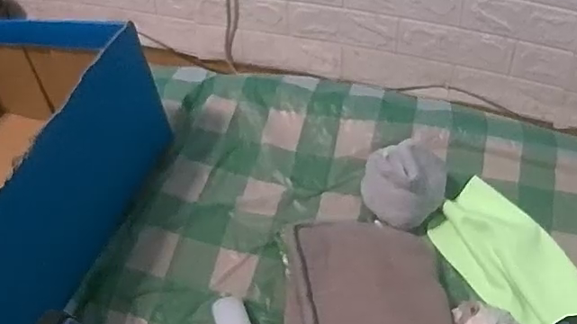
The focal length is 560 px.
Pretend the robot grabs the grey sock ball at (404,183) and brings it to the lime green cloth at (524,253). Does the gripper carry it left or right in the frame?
right
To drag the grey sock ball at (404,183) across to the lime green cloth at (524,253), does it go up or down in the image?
down
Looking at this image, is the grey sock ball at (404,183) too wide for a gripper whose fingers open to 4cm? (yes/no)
yes
